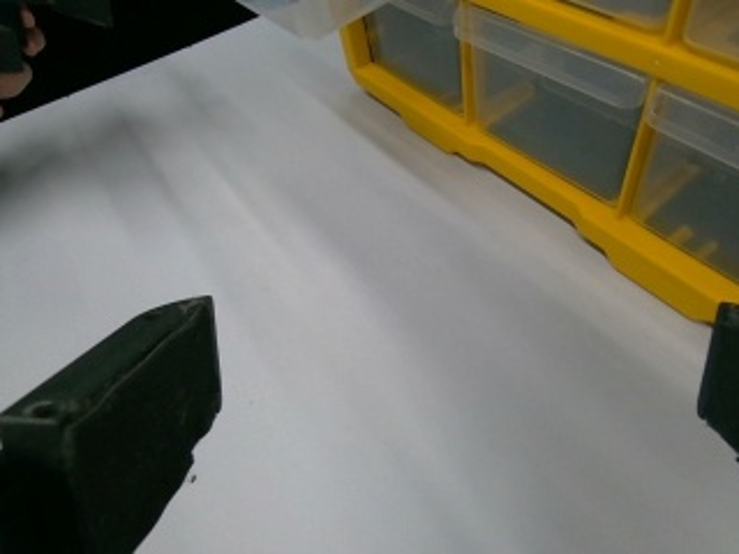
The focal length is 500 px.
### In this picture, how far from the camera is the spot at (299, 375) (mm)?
268

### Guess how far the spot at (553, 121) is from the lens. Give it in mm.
269

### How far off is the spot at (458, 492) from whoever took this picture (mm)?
215

